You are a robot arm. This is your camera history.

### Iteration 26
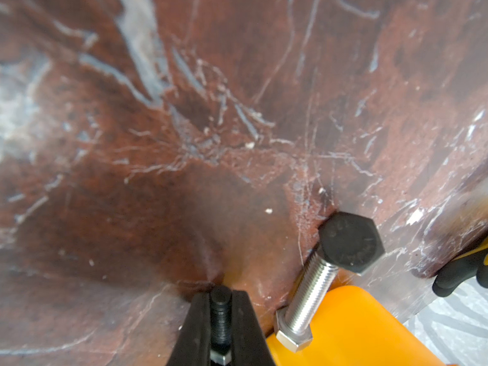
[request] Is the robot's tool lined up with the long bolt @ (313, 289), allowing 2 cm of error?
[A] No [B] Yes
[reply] A
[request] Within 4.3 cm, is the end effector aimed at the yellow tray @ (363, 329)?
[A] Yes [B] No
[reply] B

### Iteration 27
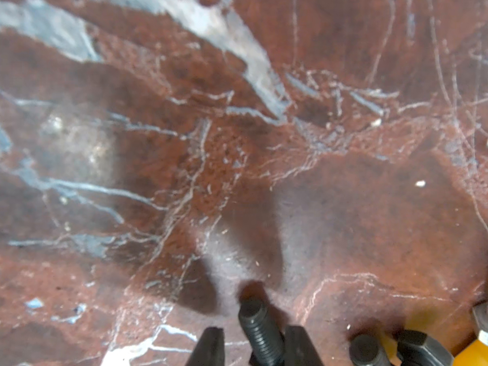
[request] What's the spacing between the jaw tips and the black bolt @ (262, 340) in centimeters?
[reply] 0.5 cm.

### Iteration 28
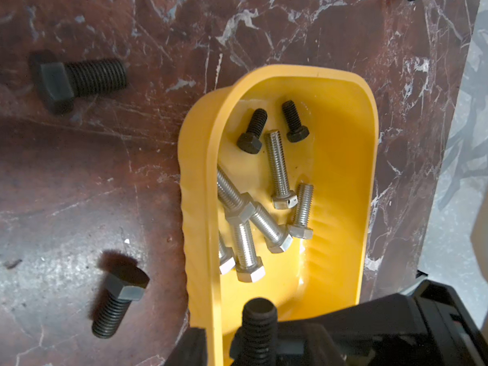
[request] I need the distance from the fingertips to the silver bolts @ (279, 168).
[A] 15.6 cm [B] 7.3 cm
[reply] A
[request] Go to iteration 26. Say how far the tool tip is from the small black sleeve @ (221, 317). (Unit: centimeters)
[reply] 0.7 cm.
